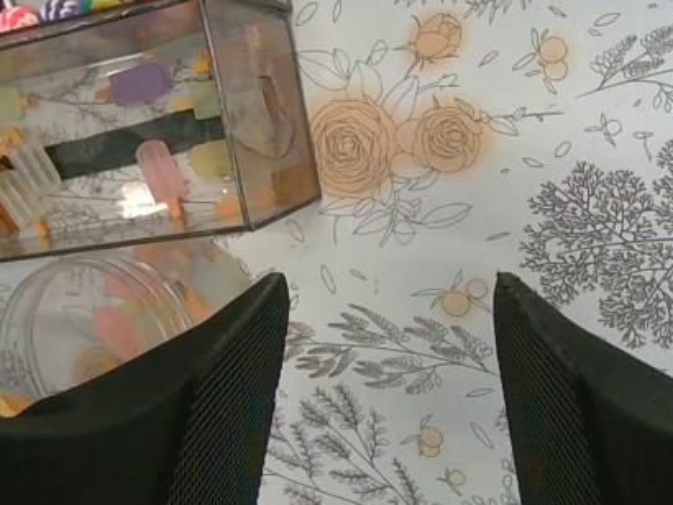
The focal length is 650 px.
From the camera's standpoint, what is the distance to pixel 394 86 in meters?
0.25

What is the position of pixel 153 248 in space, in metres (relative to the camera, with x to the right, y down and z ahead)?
(-0.084, -0.002, 0.305)

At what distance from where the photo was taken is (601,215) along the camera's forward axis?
237mm

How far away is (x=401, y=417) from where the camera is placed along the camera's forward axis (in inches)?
11.06

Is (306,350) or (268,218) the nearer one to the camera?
(268,218)

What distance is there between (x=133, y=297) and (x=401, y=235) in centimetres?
13.4

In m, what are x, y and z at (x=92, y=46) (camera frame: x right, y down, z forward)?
(-0.098, -0.083, 0.264)

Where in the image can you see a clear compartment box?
(265, 81)

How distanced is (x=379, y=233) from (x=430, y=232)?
0.85 inches

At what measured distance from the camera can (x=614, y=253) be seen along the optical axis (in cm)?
23.8

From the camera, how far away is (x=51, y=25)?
231mm

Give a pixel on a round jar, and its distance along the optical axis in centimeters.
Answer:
[68, 318], 32.9 centimeters

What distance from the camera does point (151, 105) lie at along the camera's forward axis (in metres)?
0.29

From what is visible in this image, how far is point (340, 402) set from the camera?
0.29 m

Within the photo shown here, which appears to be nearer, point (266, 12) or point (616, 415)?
point (616, 415)

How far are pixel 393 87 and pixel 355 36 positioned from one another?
2.6 centimetres

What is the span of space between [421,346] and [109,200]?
0.16m

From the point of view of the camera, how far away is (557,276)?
247 mm

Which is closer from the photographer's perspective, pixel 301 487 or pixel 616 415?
pixel 616 415
